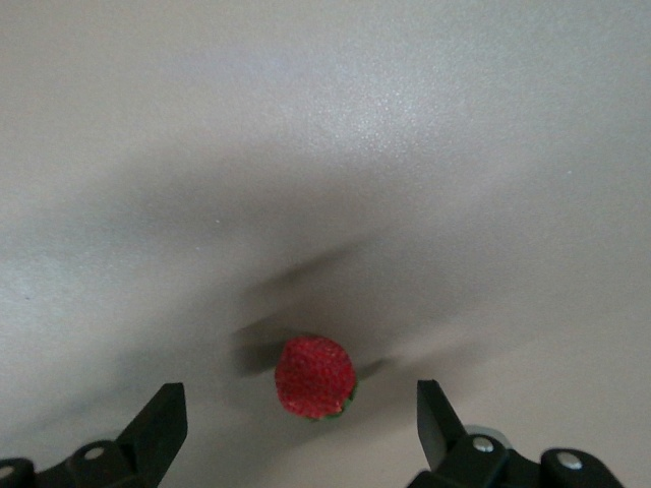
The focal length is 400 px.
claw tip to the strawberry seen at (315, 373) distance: 0.6 inches
